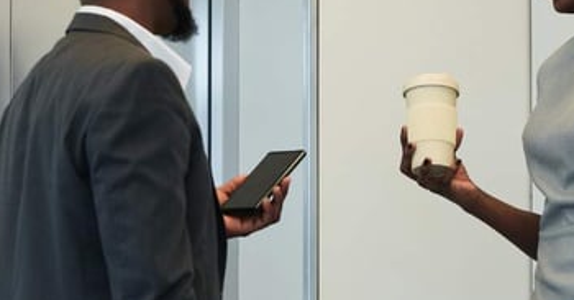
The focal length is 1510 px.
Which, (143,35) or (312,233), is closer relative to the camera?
(143,35)

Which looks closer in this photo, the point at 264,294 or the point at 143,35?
the point at 143,35

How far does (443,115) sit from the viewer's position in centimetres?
249

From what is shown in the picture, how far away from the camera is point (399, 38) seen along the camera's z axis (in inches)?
151

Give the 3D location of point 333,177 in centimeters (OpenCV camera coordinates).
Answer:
(12, 7, 375)

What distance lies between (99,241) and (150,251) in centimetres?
12

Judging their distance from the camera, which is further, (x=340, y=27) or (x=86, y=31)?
(x=340, y=27)

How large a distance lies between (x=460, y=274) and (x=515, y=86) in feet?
1.73

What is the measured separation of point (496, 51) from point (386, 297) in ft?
2.36

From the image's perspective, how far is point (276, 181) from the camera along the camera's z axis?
2350mm

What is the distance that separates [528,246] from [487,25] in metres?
1.45

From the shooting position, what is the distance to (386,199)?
149 inches

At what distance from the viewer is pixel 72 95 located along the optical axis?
1.95 meters

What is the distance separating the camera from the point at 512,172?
3960mm

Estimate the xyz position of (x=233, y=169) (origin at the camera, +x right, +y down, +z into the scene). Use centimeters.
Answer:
(-14, 5, 400)

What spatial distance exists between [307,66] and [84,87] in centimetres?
185

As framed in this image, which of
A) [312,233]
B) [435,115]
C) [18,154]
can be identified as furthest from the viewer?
[312,233]

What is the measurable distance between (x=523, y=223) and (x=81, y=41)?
0.90 meters

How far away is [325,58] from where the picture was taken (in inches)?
148

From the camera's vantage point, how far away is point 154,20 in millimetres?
2136

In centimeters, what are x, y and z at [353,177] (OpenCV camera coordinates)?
(17, 7, 377)

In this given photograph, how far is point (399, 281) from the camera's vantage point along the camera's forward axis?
381cm

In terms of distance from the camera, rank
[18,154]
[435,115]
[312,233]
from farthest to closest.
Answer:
[312,233] → [435,115] → [18,154]
